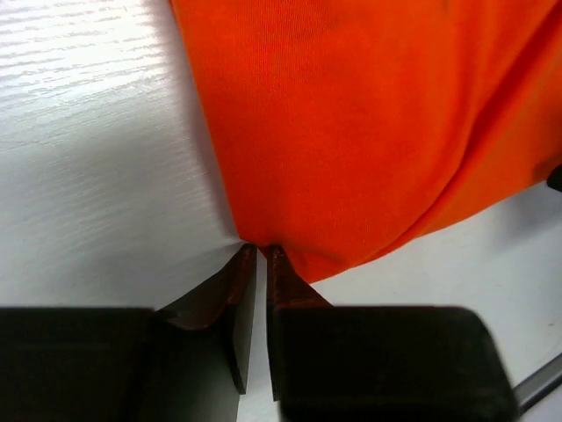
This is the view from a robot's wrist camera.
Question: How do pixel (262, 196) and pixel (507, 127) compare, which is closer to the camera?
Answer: pixel (262, 196)

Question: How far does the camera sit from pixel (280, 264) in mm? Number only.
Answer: 135

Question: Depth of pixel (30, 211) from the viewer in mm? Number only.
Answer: 118

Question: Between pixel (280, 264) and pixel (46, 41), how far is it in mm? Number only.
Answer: 108

